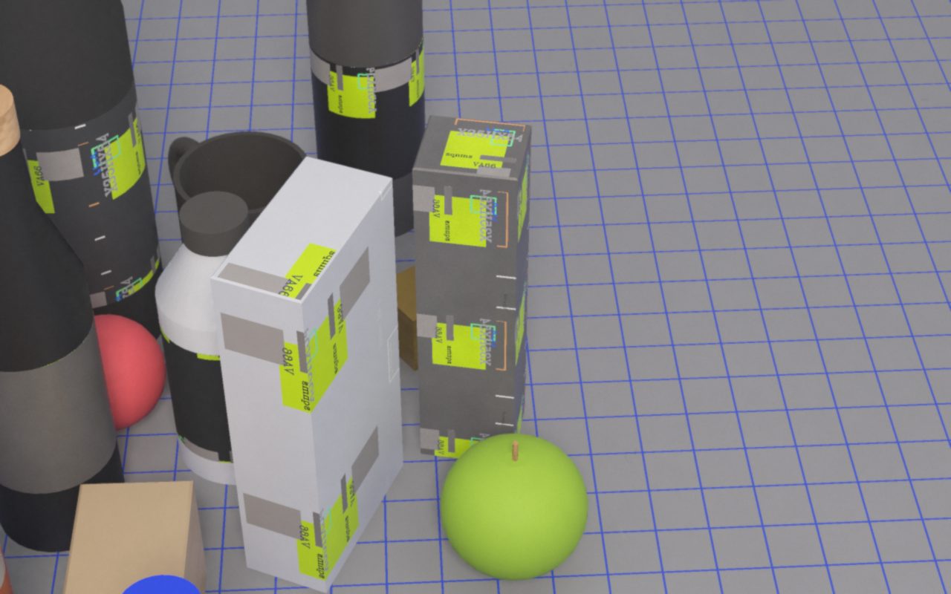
The distance between the lens and the spot at pixel (812, 378) is 925 mm.
Seen from the camera, of the box seen at (312, 369) and the spot at pixel (119, 176) the further one is the spot at pixel (119, 176).
From the lens, the spot at pixel (181, 72) is about 1130 mm away.
The segment joining the spot at pixel (660, 441) and the box seen at (312, 369) has a length of 227 mm.
The spot at pixel (240, 72) is at a depth of 1130 mm.
The spot at pixel (660, 441) appears at a camera distance of 891 mm.
A string stretched from the spot at pixel (177, 203) to the spot at pixel (820, 232) would measure 354 mm.
